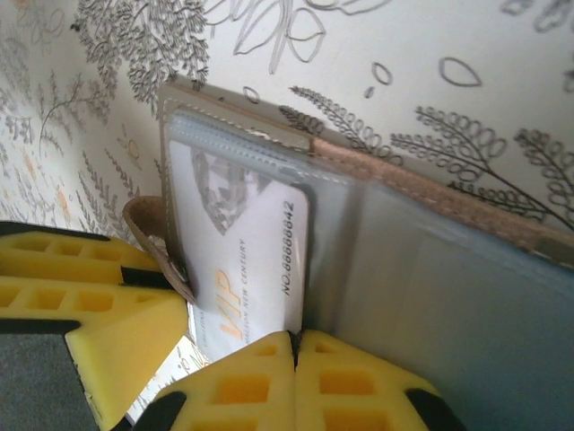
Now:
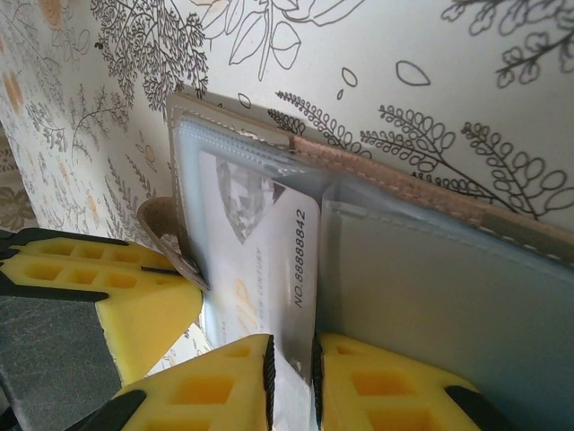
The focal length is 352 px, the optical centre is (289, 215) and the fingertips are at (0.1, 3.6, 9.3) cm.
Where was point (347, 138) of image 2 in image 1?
[374, 141]
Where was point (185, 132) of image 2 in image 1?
[179, 128]
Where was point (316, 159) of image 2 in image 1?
[338, 164]
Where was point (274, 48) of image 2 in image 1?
[292, 38]
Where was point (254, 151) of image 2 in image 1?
[265, 152]
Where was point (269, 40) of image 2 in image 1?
[285, 29]
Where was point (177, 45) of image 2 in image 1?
[171, 30]
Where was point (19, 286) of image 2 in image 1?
out of view
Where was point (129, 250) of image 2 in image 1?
[110, 246]
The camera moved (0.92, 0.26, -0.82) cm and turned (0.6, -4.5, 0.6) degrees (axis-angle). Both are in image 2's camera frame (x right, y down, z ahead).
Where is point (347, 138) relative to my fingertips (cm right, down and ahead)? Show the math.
In image 1: (374, 141)
Lens distortion: small
With the camera's turn undone = (374, 141) rotated by (-0.6, 4.5, -0.6) degrees = (403, 142)
Parallax in x = 403 − 347 = 56 px
Pixels from centre = 403 − 289 = 114 px
Depth = (focal length × move right − pixels from centre × move ahead) ÷ parallax = (352 × 0.92 − 114 × (-0.82)) ÷ 56 = (323.84 − (-93.48)) ÷ 56 = 417.32 ÷ 56 = 7.5 cm
Right of the camera = (x − centre x) × depth ÷ focal length = (347 − 289) × 7.5 ÷ 352 = 1.2 cm
Down from the camera = (y − centre y) × depth ÷ focal length = (138 − 215) × 7.5 ÷ 352 = -1.6 cm
Offset = (right, down, depth) − fingertips = (1.2, -1.6, 7.5) − (0.1, 3.6, 9.3) = (1.1, -5.2, -1.8) cm
Would closing now pinch that exact spot? no
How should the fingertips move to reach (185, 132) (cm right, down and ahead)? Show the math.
In image 1: (179, 128)
Lens distortion: small
With the camera's turn undone = (179, 128) rotated by (-0.6, 4.5, -0.6) degrees = (208, 135)
Parallax in x = 208 − 185 = 23 px
Pixels from centre = 208 − 289 = -81 px
Depth = (focal length × move right − pixels from centre × move ahead) ÷ parallax = (352 × 0.92 − (-81) × (-0.82)) ÷ 23 = (323.84 − 66.42) ÷ 23 = 257.42 ÷ 23 = 11.2 cm
Right of the camera = (x − centre x) × depth ÷ focal length = (185 − 289) × 11.2 ÷ 352 = -3.3 cm
Down from the camera = (y − centre y) × depth ÷ focal length = (132 − 215) × 11.2 ÷ 352 = -2.6 cm
Offset = (right, down, depth) − fingertips = (-3.3, -2.6, 11.2) − (0.1, 3.6, 9.3) = (-3.4, -6.2, 1.9) cm
Would closing now pinch that exact spot? no
